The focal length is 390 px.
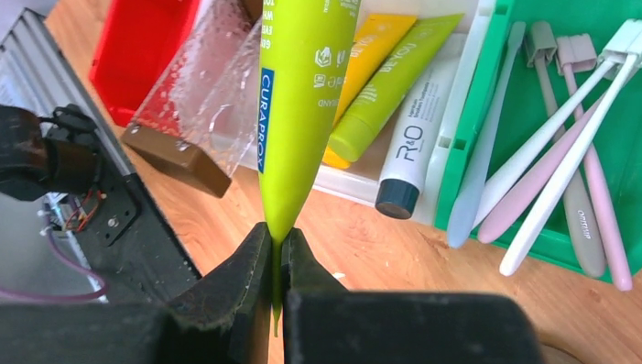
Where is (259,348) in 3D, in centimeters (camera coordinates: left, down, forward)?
(1.3, 3.5, 8.1)

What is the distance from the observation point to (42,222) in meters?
0.507

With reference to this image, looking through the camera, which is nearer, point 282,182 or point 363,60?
point 282,182

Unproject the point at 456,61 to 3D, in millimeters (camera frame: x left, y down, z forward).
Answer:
(-106, -94, 317)

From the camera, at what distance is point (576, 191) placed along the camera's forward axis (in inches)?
10.25

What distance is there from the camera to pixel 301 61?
4.31 inches

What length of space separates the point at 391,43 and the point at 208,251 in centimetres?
27.0

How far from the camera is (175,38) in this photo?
0.453 metres

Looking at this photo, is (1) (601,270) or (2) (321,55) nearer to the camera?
(2) (321,55)

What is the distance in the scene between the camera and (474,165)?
27.5 centimetres

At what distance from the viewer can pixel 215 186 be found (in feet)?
1.024

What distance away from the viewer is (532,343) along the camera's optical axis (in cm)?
3.4

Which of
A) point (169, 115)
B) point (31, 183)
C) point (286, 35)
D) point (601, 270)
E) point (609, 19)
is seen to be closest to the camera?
point (286, 35)

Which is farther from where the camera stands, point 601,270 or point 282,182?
point 601,270

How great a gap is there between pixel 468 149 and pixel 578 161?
0.070 meters

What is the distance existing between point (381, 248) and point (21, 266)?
500mm

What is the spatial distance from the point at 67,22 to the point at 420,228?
55.9 cm

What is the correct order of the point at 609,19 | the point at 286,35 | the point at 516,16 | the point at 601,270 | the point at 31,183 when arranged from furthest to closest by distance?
the point at 31,183 > the point at 516,16 > the point at 609,19 > the point at 601,270 > the point at 286,35

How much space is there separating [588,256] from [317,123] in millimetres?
217

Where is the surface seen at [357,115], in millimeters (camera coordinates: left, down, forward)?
(-26, -48, 287)

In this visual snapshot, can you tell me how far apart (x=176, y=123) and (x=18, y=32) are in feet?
1.494

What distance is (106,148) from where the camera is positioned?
477mm

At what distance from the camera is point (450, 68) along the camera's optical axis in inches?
12.34
